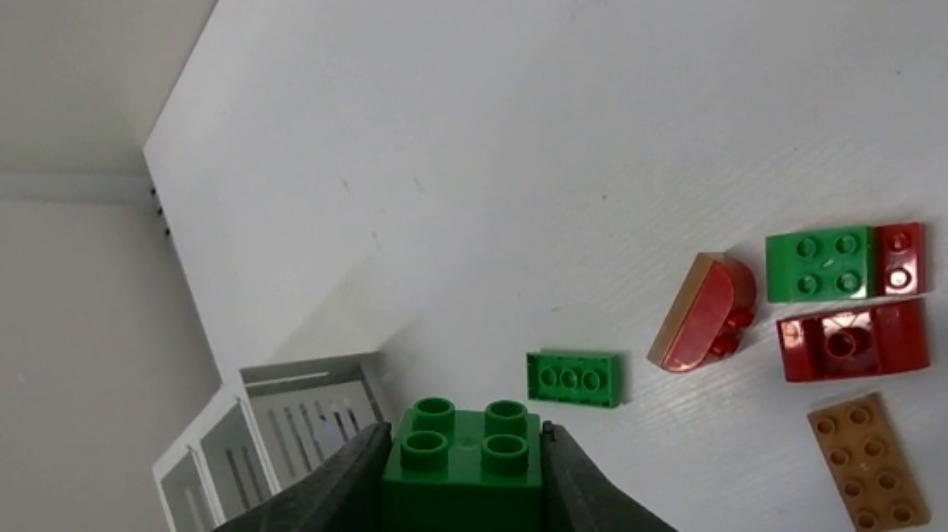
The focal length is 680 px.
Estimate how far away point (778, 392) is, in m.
0.349
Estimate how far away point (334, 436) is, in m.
0.495
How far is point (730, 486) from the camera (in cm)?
37.2
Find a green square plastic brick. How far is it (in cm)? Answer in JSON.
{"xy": [461, 474], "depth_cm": 13.3}
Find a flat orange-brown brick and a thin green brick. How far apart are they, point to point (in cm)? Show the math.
Flat orange-brown brick: pixel (868, 462), depth ≈ 31.8 cm
Thin green brick: pixel (576, 378), depth ≈ 41.8 cm
Difference in the image plane ≈ 13.2 cm
Depth difference = 41.8 - 31.8 = 10.0 cm
Straight-line distance = √(difference in the image plane² + depth difference²) = √(13.2² + 10.0²) = 16.6 cm
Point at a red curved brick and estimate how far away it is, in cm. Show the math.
Position in the image: (704, 313)
Edges: (683, 371), (739, 259)
Span in pixels = √((739 - 683)² + (371 - 259)²) = 125 px
Real span ≈ 6.3 cm
Depth = focal length × real span / span in pixels = 680 × 6.3 / 125 = 34.3 cm
